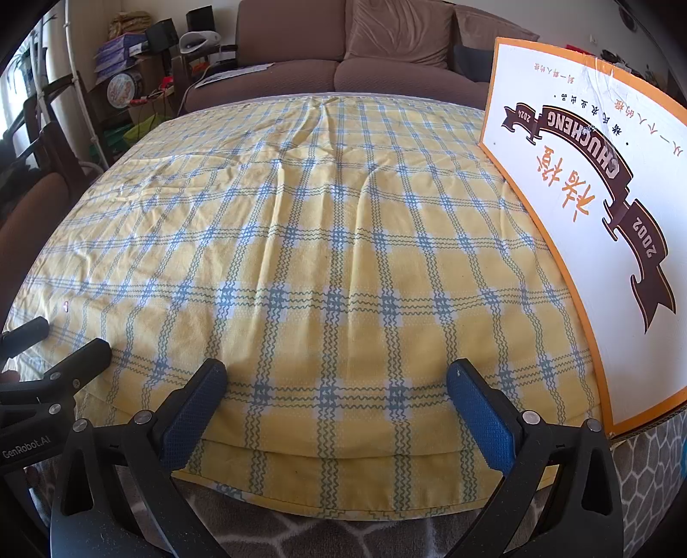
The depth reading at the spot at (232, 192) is 19 cm.
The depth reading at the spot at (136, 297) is 13 cm.
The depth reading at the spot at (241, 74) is 73 cm.
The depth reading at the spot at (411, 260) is 15 cm.
